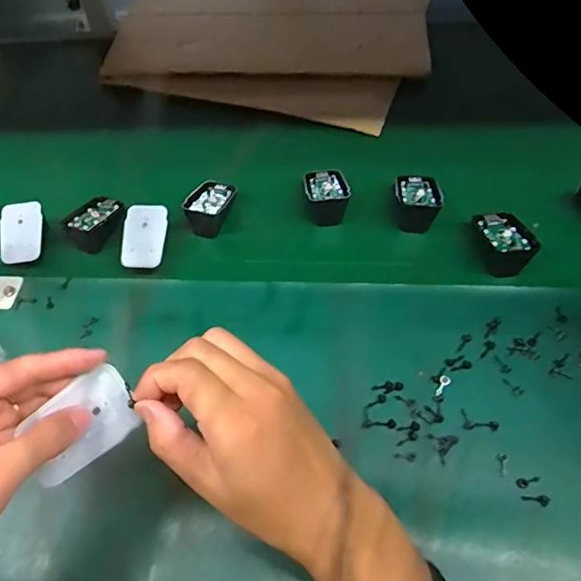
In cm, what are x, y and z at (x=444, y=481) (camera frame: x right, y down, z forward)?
(11.4, 14.3, 38.9)

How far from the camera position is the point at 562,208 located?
1.784ft

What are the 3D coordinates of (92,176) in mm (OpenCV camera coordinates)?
(-266, -153, 615)

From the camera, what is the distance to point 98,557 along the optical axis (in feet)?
1.208

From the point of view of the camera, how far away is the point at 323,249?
531 millimetres

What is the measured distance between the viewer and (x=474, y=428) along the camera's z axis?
41.0cm

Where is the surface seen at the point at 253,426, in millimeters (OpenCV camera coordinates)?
(-19, 67, 242)

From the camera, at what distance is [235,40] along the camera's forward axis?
2.368 ft

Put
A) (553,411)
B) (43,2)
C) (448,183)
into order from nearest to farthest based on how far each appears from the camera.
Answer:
(553,411) < (448,183) < (43,2)

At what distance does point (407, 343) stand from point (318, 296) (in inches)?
3.63

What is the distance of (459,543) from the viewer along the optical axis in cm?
36.5

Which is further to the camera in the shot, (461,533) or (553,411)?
(553,411)

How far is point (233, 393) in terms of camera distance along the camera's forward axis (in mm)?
250

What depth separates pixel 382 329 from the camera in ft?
1.511

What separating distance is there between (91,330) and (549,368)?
0.415m

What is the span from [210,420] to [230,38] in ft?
2.179

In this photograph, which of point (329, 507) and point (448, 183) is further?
point (448, 183)

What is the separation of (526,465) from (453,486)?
0.059m

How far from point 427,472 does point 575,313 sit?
0.671ft

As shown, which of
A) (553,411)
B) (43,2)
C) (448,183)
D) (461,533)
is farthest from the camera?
(43,2)

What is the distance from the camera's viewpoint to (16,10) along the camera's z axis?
0.831 metres

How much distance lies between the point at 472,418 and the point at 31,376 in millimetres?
333

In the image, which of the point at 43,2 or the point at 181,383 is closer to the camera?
the point at 181,383
